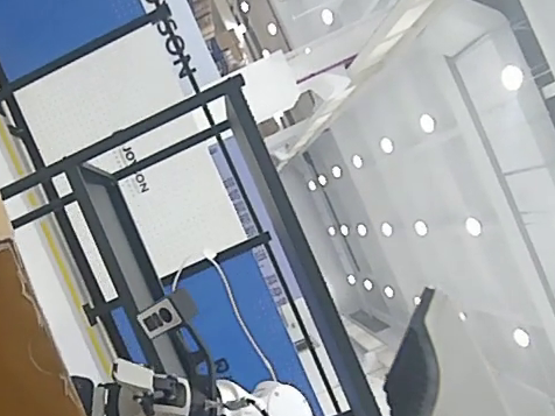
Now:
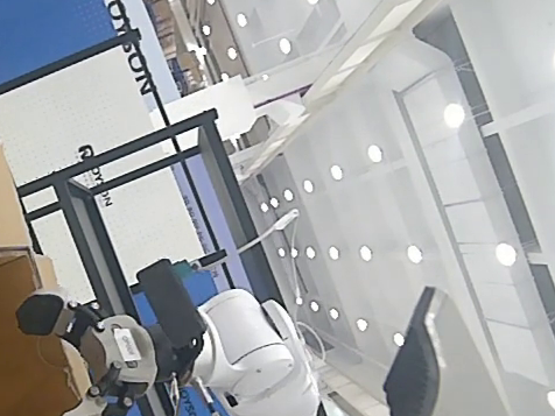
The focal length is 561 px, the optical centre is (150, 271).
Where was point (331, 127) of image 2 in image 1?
[379, 98]
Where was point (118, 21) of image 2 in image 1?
[145, 0]
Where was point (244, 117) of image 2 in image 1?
[286, 93]
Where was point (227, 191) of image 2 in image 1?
[260, 168]
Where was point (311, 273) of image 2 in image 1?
[363, 251]
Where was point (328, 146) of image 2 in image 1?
[376, 118]
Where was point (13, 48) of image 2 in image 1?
[40, 35]
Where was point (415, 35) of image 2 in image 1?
out of view
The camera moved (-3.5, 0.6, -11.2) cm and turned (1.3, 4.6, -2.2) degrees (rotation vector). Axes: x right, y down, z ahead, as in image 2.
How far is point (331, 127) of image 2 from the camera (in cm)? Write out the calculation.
In image 1: (379, 98)
Lens distortion: small
With the camera's turn undone = (379, 98) rotated by (-1.3, -4.6, 2.2) degrees = (333, 124)
Shift in y = 124 - 127 = -3 px, too small to triangulate
Depth ≈ 637.2 cm
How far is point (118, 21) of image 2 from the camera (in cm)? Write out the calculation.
In image 1: (145, 0)
Lens distortion: small
With the camera's turn undone = (145, 0) rotated by (-1.3, -4.6, 2.2) degrees = (110, 14)
Shift in x = 110 - 118 = -8 px, too small to triangulate
Depth ≈ 337.2 cm
